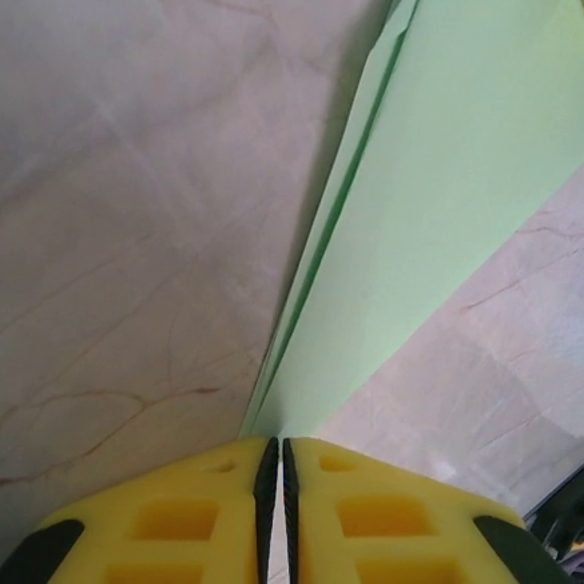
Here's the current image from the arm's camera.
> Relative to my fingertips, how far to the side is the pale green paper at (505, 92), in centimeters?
Right 4.1 centimeters.
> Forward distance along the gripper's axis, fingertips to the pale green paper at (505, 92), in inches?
1.1 inches.
